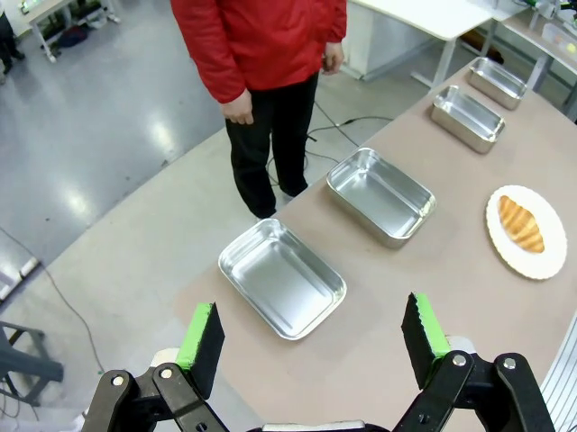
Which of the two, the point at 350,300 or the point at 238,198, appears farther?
the point at 238,198

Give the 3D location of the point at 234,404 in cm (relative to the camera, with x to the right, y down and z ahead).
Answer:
(-21.6, 73.3, 115.6)

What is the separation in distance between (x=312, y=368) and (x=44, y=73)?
396.3 centimetres

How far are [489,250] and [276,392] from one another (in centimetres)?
46.5

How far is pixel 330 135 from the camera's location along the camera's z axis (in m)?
1.891

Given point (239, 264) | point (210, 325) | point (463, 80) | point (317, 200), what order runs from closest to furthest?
point (210, 325) → point (239, 264) → point (317, 200) → point (463, 80)

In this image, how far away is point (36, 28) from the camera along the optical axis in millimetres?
2549

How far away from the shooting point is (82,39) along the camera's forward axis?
9.474 feet

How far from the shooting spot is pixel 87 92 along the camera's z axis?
230.4 cm

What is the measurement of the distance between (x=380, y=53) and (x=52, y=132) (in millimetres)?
2568

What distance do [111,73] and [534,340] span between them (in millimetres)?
3222

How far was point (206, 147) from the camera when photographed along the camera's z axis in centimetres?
189.2

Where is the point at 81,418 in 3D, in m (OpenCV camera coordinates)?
(-0.967, 0.924, 1.104)

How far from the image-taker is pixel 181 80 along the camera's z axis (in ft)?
7.406

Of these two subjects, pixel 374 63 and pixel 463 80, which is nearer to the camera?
pixel 463 80

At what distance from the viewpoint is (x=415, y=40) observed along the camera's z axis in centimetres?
220.5

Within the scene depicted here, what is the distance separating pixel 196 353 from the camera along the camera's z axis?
10.5 cm
